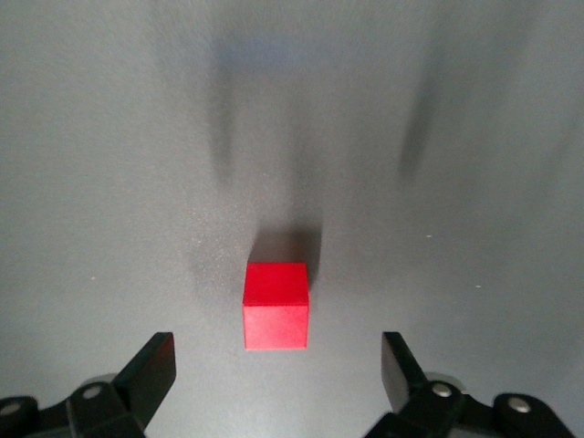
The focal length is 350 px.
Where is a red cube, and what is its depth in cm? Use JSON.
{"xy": [276, 286], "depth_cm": 18.9}
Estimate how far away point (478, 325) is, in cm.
24.5
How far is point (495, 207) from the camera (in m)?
0.20
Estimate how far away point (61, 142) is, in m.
0.17
